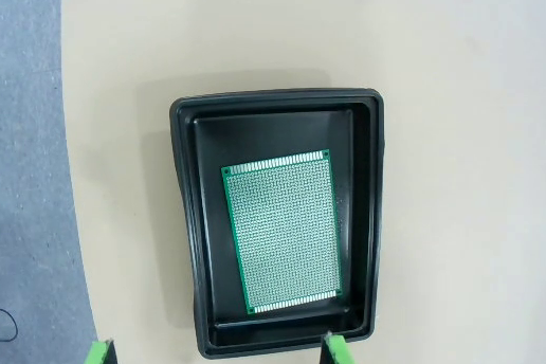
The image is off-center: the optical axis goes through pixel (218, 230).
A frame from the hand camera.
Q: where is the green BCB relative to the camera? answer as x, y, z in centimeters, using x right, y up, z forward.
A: (4.8, -0.2, 28.3)
